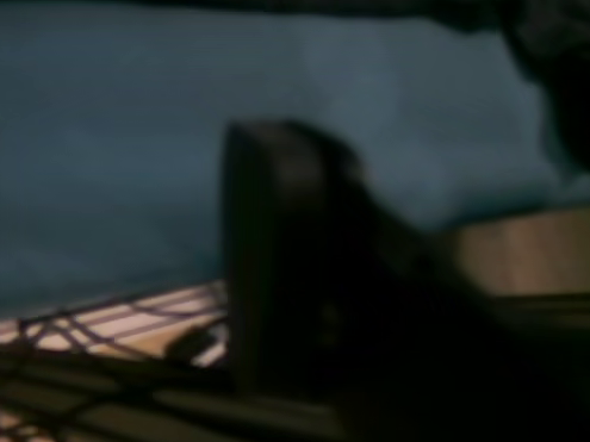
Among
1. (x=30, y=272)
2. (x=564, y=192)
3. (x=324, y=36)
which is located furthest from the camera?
(x=564, y=192)

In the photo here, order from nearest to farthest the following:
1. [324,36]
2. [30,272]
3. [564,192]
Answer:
1. [30,272]
2. [324,36]
3. [564,192]

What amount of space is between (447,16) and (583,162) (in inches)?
5.70

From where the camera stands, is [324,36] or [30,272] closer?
[30,272]

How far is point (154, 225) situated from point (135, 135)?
3.3 centimetres

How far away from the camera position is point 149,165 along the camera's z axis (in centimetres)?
22.7

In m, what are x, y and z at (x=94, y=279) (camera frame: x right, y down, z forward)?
(-0.066, 0.020, 0.207)

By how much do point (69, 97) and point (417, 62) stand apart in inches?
7.84

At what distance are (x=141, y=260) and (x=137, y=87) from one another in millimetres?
62

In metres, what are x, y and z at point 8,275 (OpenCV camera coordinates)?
(-0.087, 0.017, 0.185)

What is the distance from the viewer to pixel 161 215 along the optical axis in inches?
8.99

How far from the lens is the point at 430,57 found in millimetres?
359

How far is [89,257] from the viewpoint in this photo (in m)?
0.206

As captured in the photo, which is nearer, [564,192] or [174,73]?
[174,73]

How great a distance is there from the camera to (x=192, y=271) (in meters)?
0.236

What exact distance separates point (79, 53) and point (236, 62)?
0.234ft

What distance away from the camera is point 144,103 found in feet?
0.749

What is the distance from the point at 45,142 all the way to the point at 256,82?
0.100m

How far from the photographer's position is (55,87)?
0.203 metres

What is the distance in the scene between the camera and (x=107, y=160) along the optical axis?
0.214 m

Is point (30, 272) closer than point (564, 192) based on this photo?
Yes

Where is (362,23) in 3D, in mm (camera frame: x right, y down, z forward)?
(29, -93, 323)

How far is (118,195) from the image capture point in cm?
21.6
